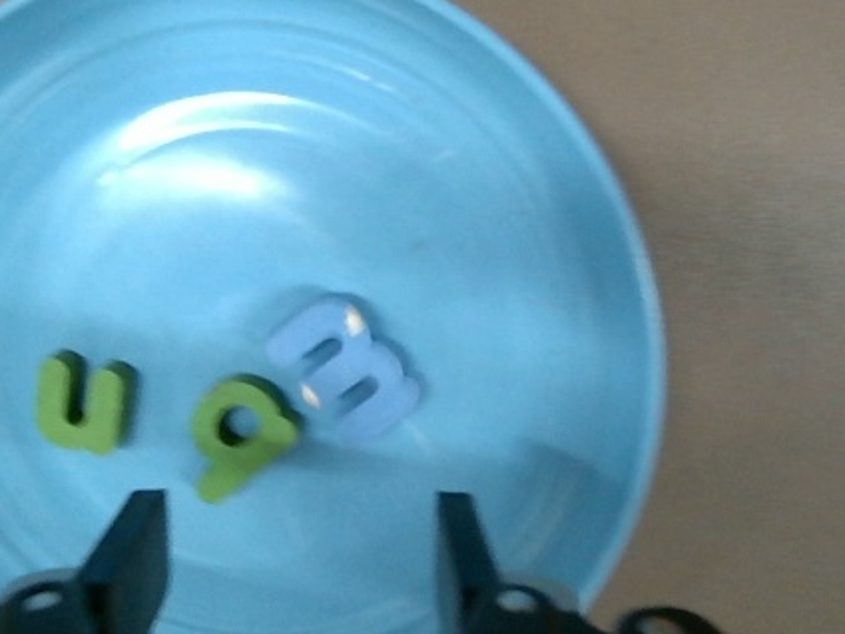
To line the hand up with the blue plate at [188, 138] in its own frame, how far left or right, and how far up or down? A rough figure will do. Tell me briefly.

Move 3 centimetres to the left and 9 centimetres up.

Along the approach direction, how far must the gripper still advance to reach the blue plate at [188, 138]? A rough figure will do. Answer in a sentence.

Counting only the direction the gripper points, the blue plate at [188, 138] is ahead of the jaw tips by 4 centimetres.

